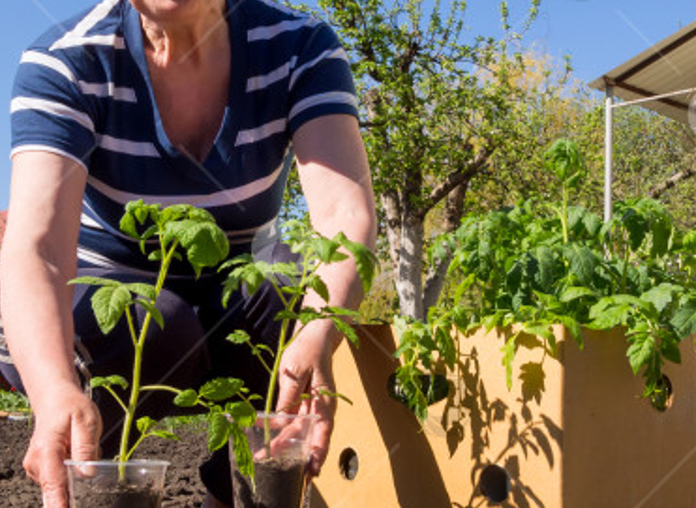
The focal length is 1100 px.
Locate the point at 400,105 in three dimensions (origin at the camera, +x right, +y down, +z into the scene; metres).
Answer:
(0.65, -1.82, 13.41)

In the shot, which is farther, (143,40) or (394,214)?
(394,214)

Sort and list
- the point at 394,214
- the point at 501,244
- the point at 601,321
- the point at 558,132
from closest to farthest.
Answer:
the point at 601,321 < the point at 501,244 < the point at 394,214 < the point at 558,132

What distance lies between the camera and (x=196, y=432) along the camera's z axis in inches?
233

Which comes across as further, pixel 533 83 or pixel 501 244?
pixel 533 83

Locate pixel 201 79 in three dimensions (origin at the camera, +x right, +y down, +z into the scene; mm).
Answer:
(-304, -363, 2282)

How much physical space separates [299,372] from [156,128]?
599 millimetres

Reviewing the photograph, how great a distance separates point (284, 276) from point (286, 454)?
0.35 metres

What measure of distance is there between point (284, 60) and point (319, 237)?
1.69ft

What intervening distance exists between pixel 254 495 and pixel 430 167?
37.8ft

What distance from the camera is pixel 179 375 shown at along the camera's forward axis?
2368 millimetres

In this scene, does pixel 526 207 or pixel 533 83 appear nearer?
pixel 526 207

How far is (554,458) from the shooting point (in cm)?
208

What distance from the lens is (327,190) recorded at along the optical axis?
2159 mm

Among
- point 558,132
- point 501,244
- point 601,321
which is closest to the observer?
point 601,321

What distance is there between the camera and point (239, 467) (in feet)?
6.41

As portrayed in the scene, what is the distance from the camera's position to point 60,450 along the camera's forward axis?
178 centimetres

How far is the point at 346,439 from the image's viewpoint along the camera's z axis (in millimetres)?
2547

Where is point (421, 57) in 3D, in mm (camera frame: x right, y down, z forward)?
(933, -2510, 13855)

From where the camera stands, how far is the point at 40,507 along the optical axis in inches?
124

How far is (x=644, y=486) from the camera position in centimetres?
221

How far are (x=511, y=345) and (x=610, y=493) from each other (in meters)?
0.35

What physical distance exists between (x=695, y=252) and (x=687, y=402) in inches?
13.9
